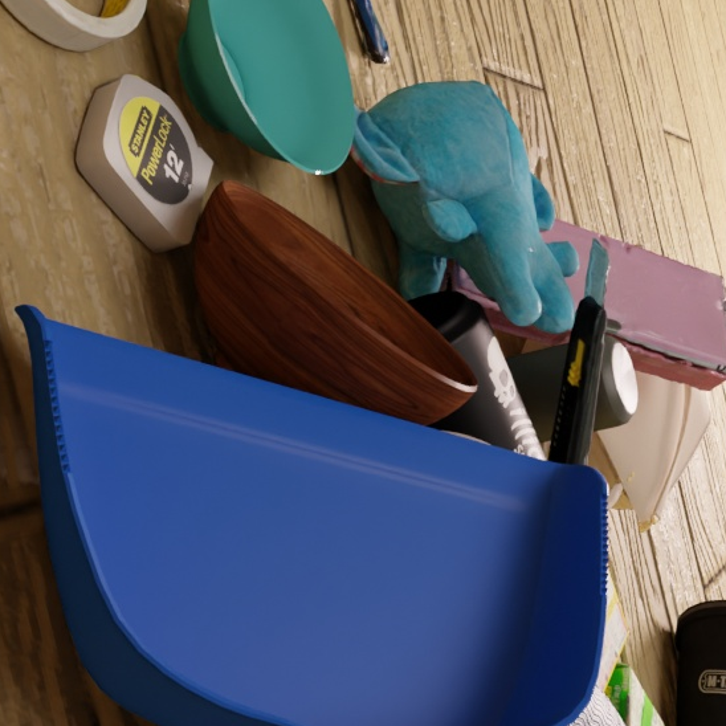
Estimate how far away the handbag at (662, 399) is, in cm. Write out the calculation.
Edges: (676, 261), (560, 459)
Physical size ≈ 17.6 cm
Size in the image = √((676 − 560)² + (459 − 261)²) = 229 px
Focal length ≈ 1220 px
Distance from the camera = focal length × physical size / size in the image = 1220 × 17.6 / 229 = 93.8 cm
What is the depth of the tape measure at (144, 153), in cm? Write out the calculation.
Edges: (89, 98), (197, 223)
Physical size ≈ 7.2 cm
Size in the image = √((197 − 89)² + (223 − 98)²) = 165 px
Distance from the camera = focal length × physical size / size in the image = 1220 × 7.2 / 165 = 53.2 cm
